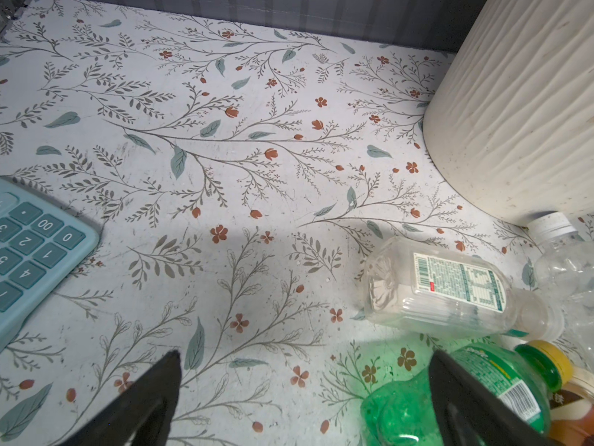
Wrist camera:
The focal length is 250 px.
On which side should I place a label so it stays clear of the calculator at (18, 243), left or right? -> right
If the calculator at (18, 243) and the green bottle at (522, 375) swapped places, which way would the green bottle at (522, 375) have to move across the image, left or right? -> left
Which edge of the image, right or left, is the green bottle at (522, 375) closer to than the gripper is? -> right
If your eyes travel down the frame, which of the green bottle at (522, 375) or the calculator at (18, 243) is the final one they meet? -> the green bottle
Viewed upside down, would the calculator at (18, 243) look lower in the photo than the green bottle at (522, 375)? -> yes
